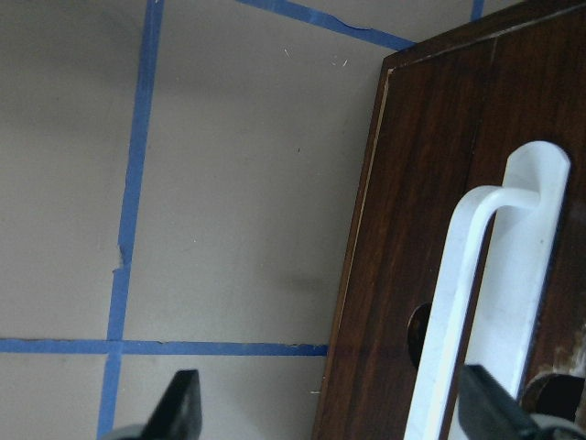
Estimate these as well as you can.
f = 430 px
Describe the move, relative to the hand, that would put the fingertips at the handle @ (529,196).
A: 3.2 inches to the left; 2.6 inches up; 0.7 inches forward
B: 3.2 inches to the right; 2.6 inches down; 0.7 inches forward
C: 3.2 inches to the right; 2.6 inches up; 0.7 inches forward
D: 3.2 inches to the left; 2.6 inches down; 0.7 inches forward
C
